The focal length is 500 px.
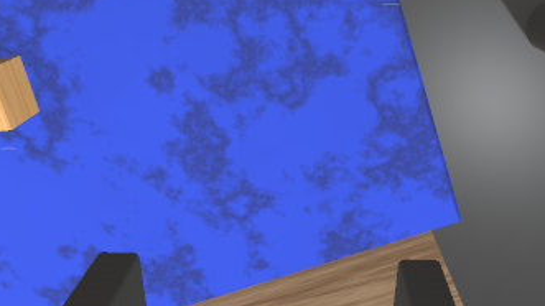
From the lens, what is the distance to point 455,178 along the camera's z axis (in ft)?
3.22

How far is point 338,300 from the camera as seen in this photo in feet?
2.61

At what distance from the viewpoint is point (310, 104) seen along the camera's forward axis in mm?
255

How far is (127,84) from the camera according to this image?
0.26 metres

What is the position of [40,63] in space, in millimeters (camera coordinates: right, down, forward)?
(-113, -44, 256)

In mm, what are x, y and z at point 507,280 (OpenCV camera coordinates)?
(525, 284, 1074)

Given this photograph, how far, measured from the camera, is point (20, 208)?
290 mm

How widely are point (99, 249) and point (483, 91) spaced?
80.1 cm

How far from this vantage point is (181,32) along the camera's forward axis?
245 mm

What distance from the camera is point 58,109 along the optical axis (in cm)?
26.5

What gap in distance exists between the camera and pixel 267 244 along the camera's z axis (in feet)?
0.95

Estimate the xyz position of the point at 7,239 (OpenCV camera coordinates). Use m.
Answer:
(-0.150, 0.050, 0.299)

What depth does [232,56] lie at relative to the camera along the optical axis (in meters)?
0.25
